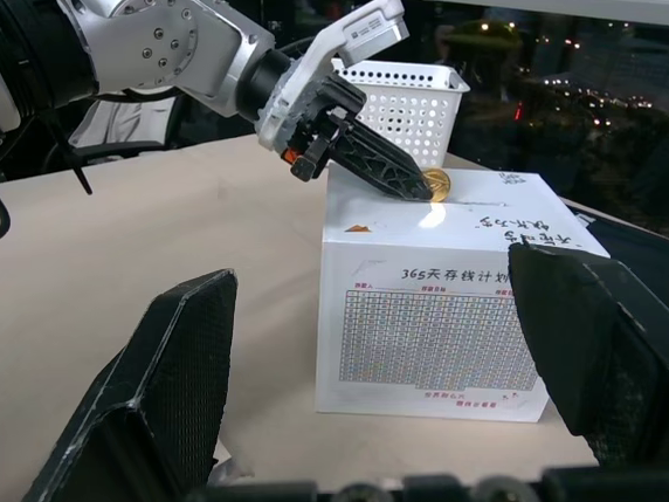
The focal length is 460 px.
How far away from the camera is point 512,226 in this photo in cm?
29.6

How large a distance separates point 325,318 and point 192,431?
22.1 centimetres

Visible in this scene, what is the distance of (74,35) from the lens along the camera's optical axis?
21.7 centimetres

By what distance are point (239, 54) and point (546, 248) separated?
25.1 centimetres

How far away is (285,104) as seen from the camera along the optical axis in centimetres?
27.1

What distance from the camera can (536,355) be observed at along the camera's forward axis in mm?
91

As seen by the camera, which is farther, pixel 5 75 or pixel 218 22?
pixel 218 22

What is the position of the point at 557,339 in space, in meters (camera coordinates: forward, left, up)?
(0.082, -0.039, -0.016)

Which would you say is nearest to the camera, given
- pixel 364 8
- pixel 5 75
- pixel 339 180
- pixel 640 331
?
pixel 640 331

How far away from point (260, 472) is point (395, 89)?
0.525m

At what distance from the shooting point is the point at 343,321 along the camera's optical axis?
293mm

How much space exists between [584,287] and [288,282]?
0.385 m

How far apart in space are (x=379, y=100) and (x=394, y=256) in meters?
0.440

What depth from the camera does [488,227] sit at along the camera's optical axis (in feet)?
0.956

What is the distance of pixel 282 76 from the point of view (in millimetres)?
286

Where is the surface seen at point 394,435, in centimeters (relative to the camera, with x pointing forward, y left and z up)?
(32.6, -4.3, -13.1)

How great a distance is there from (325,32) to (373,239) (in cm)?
12.2

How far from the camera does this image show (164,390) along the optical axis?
6.4cm

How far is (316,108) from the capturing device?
0.910ft

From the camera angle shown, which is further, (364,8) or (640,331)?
(364,8)

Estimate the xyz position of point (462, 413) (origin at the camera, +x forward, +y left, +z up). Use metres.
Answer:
(0.331, -0.092, -0.117)

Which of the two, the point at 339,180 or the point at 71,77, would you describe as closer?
the point at 71,77

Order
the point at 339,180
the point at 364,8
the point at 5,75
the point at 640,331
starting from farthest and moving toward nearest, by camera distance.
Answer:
the point at 339,180 > the point at 364,8 > the point at 5,75 > the point at 640,331
